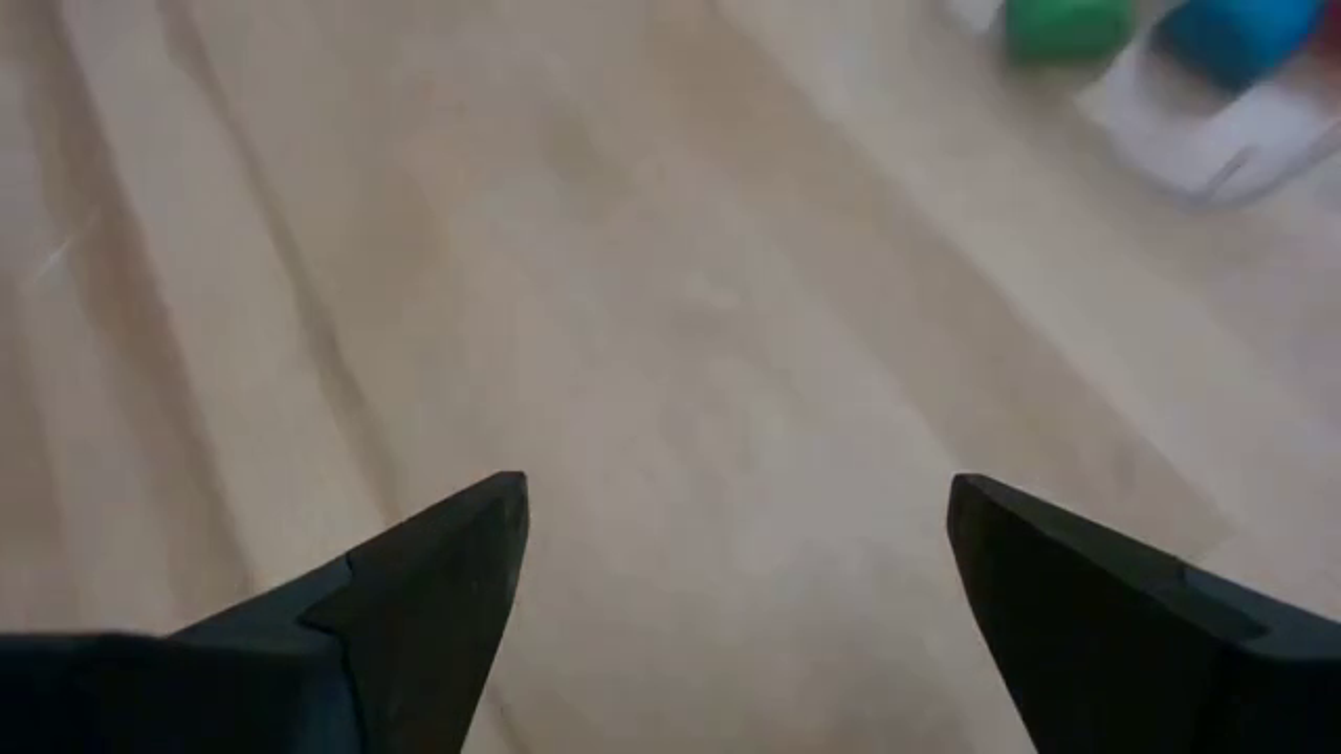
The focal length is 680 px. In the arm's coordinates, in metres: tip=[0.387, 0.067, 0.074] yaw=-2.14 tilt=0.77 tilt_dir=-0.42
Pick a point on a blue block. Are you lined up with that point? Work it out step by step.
Blue block: at (1230, 38)
Spot straight below the gripper: (759, 571)
Error right in the image ≈ 0.165 m
Error up in the image ≈ 0.169 m
Image right, in the arm's axes = (cos(yaw), sin(yaw)) = (cos(-2.14), sin(-2.14)) = (-0.539, -0.842)
Image up, in the arm's axes = (-sin(yaw), cos(yaw)) = (0.842, -0.539)
Move = error right × image right + error up × image up = 0.165 × (-0.539, -0.842) + 0.169 × (0.842, -0.539) = (0.053, -0.230) m
Goal = tip + move = (0.387, 0.067) + (0.053, -0.230) = (0.440, -0.163) m
Distance to move = √(0.053² + (-0.230)²) = 0.236 m
Lined up (within 0.02 m)? 0.236 ≥ 0.02, so no
